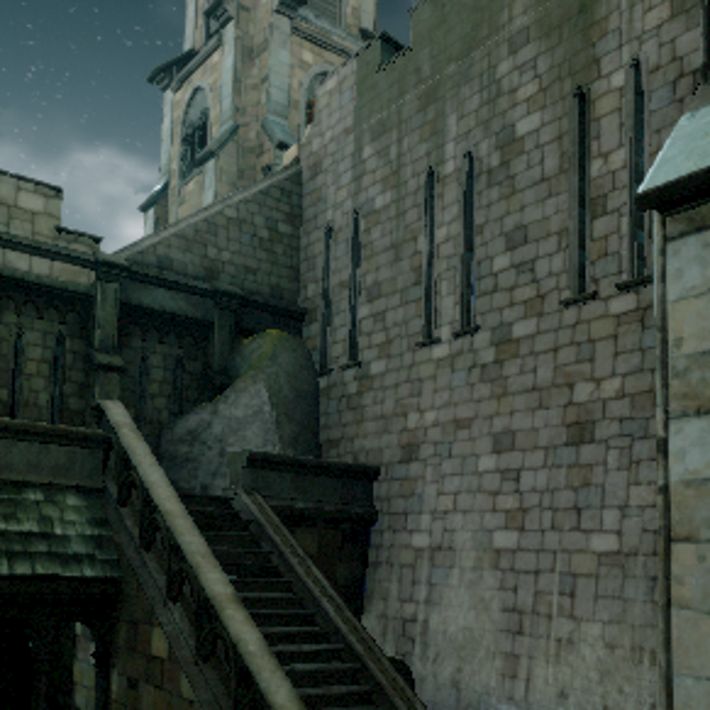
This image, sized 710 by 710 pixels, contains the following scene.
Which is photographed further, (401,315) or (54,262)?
(401,315)

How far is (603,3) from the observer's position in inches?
568

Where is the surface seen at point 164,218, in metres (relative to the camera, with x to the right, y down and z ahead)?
(-6.72, -4.62, 27.48)

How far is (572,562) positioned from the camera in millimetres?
11931

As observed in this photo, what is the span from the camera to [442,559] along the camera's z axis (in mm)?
13772

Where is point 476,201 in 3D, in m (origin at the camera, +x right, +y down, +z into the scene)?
(2.10, -2.69, 15.64)

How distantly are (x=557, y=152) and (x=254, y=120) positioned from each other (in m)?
13.0

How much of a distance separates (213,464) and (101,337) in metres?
3.47

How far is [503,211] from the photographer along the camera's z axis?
594 inches

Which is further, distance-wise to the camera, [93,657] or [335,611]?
[335,611]

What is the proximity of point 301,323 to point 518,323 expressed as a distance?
634 cm

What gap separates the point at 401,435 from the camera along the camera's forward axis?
15564 mm

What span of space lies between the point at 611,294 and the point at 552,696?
6143 millimetres

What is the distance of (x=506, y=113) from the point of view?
51.0 feet

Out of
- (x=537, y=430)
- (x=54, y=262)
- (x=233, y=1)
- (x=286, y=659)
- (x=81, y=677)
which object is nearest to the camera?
(x=286, y=659)

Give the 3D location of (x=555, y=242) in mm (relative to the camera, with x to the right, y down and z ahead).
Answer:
(3157, -1712, 14096)

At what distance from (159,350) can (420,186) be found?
6289 millimetres

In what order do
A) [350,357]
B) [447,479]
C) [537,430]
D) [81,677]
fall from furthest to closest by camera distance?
[350,357] → [447,479] → [537,430] → [81,677]

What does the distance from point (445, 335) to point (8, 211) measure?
8716 millimetres

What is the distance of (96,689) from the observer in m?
10.3

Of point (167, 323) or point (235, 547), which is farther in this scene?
point (167, 323)

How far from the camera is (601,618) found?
37.0ft

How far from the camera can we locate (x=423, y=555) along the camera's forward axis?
1414 centimetres
